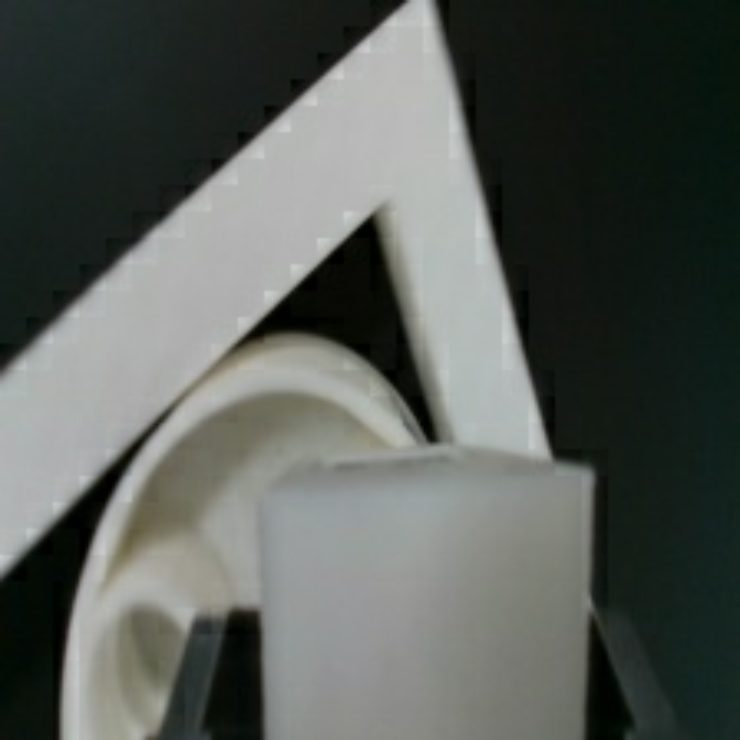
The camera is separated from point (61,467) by 0.11 m.
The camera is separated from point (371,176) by 0.12 m.
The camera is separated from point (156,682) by 0.14 m.
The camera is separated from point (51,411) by 0.11 m.
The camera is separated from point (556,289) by 0.16 m.
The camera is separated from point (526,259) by 0.15 m.
